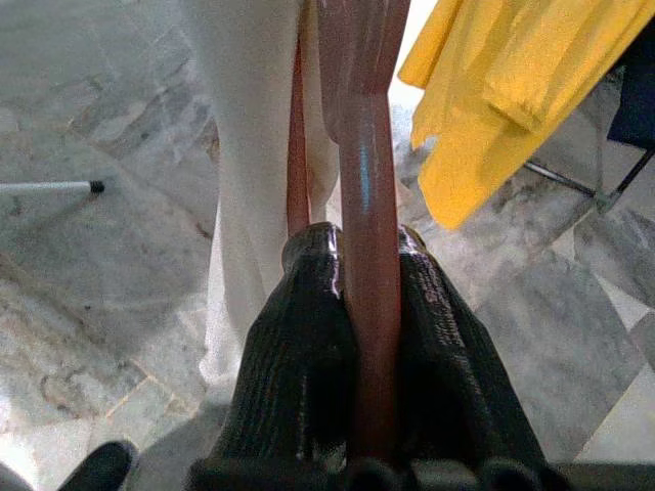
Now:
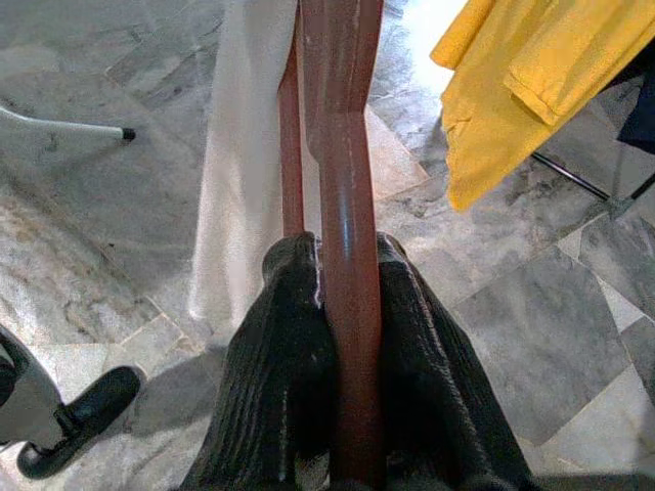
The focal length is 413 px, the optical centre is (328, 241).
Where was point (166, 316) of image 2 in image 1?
[153, 378]
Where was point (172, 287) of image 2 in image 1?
[157, 346]
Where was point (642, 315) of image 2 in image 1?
[647, 310]
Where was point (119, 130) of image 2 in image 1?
[86, 184]
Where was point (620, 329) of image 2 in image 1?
[629, 328]
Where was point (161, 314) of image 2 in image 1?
[148, 377]
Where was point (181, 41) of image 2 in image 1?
[144, 85]
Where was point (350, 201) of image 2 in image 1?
moved
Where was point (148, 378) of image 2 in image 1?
[140, 452]
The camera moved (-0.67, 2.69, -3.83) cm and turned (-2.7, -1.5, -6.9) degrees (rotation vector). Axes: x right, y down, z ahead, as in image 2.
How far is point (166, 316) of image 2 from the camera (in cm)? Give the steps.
In image 1: (153, 378)
Lens distortion: small
Without the rotation = (153, 378) rotated by (2.7, 1.5, 6.9) degrees = (154, 335)
Shift in y = 335 - 316 = 19 px
Pixels from centre = 335 - 241 = 94 px
Depth = (focal length * move down - pixels from centre * move ahead) / shift = (413 * 2.69 - 94 * (-3.83)) / 19 = (1110.97 - (-360.02)) / 19 = 1470.99 / 19 = 77.4 cm
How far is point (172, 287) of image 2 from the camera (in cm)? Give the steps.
In image 1: (157, 346)
Lens distortion: small
Without the rotation = (157, 346) rotated by (2.7, 1.5, 6.9) degrees = (161, 304)
Shift in y = 304 - 287 = 17 px
Pixels from centre = 304 - 241 = 63 px
Depth = (focal length * move down - pixels from centre * move ahead) / shift = (413 * 2.69 - 63 * (-3.83)) / 17 = (1110.97 - (-241.29)) / 17 = 1352.26 / 17 = 79.5 cm
